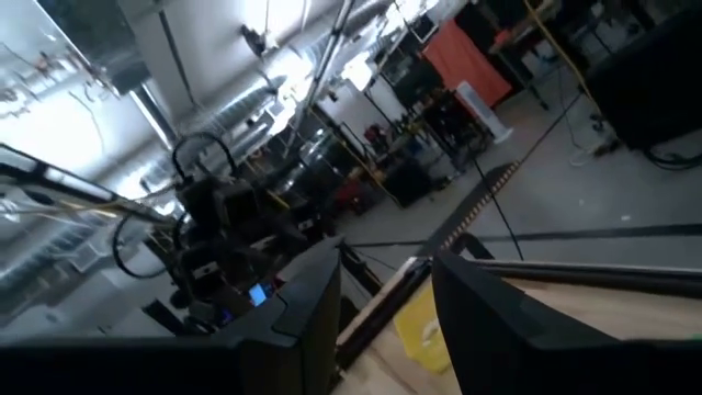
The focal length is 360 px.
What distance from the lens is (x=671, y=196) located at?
1.618 m

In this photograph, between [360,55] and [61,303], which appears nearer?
[61,303]

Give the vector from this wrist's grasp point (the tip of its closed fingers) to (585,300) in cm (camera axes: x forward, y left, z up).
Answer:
(33.7, -28.1, -10.9)

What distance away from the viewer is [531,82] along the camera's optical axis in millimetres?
4023

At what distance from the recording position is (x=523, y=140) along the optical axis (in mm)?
3678

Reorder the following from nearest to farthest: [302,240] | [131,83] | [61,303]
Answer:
[302,240] < [131,83] < [61,303]

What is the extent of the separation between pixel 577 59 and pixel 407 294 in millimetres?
2814

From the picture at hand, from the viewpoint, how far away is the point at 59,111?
275.4cm

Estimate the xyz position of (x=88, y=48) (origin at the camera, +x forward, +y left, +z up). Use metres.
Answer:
(2.163, 1.634, 0.922)

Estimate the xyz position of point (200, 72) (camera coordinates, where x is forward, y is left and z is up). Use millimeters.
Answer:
(3705, 1613, 1318)

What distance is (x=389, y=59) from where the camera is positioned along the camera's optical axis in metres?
4.893

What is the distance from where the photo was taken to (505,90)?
438.2 cm

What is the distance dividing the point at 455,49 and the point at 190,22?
9.817 feet

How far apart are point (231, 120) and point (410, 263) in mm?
3986

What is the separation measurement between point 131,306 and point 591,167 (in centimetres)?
442.1

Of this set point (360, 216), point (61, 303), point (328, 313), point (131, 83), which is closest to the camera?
point (328, 313)

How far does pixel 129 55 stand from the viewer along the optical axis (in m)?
2.432

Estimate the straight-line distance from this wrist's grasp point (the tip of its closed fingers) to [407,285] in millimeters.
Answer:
759

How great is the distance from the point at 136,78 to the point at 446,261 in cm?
318.0

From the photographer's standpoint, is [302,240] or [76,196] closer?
[302,240]

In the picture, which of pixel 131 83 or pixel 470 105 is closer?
pixel 131 83

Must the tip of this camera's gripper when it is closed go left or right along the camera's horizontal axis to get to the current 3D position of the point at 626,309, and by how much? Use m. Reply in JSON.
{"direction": "right", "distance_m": 0.293}

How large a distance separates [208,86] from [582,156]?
145.55 inches

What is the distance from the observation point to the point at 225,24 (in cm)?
341.0

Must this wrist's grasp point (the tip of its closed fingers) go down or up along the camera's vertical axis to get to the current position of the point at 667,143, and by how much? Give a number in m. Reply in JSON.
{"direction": "up", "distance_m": 0.324}

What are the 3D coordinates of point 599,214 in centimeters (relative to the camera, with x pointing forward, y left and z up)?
(189.6, -131.5, -8.3)

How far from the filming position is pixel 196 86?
383.1cm
